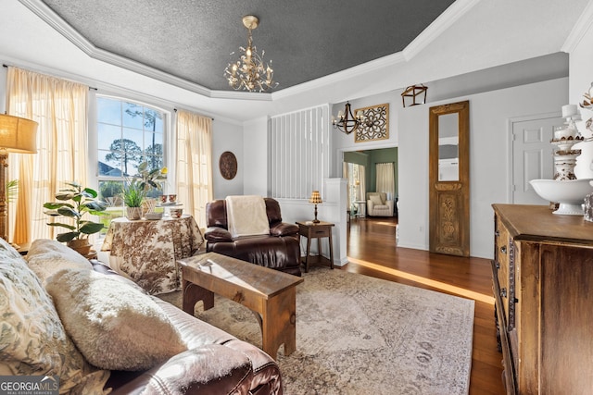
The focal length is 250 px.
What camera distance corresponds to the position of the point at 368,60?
2965 millimetres

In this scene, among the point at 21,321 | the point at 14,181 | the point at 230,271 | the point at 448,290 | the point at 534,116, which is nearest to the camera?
the point at 21,321

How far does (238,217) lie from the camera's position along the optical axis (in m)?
3.57

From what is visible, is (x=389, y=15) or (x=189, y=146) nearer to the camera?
(x=389, y=15)

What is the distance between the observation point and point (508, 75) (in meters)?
4.25

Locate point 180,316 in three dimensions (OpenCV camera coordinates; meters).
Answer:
(-0.55, 0.57, 1.19)

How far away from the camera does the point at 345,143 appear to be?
6.12 metres

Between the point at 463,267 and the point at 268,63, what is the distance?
3.84 metres

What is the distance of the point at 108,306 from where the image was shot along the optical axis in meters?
0.72

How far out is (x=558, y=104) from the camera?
358cm

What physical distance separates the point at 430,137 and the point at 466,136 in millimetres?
545

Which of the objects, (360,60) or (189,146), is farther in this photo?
(189,146)

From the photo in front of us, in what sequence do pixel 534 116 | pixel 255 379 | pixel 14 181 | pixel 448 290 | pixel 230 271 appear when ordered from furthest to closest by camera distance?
1. pixel 534 116
2. pixel 448 290
3. pixel 14 181
4. pixel 230 271
5. pixel 255 379

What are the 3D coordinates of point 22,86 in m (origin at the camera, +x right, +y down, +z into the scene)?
(-2.91, -1.18, 2.68)

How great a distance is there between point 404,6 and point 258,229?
2.90 meters

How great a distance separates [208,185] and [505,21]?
4323 mm

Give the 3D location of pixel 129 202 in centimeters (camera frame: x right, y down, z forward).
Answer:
(-190, 5, 286)

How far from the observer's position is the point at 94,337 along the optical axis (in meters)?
0.69

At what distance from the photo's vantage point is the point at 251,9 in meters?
2.09

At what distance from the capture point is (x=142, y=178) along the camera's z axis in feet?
10.0

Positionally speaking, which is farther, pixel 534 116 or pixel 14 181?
pixel 534 116

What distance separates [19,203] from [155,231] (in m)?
1.38

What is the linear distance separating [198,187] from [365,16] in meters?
3.46
